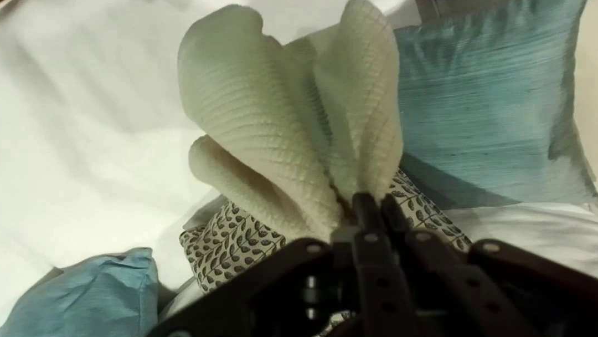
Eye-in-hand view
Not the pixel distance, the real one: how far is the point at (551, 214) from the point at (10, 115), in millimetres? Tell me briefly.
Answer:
Measured point to point, the point at (551, 214) and the point at (10, 115) are 928 mm apart.
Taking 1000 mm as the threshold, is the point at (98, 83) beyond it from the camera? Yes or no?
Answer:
No
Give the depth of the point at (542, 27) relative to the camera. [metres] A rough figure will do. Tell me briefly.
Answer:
Relative to the camera, the point at (542, 27) sits at a depth of 0.51 m.
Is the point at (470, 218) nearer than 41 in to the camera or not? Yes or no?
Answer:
Yes
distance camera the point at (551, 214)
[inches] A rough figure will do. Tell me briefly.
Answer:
The distance between the lens and the point at (551, 214) is 27 in.
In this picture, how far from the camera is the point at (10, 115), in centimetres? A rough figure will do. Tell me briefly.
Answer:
The estimated depth of the point at (10, 115) from the camera is 68 cm.
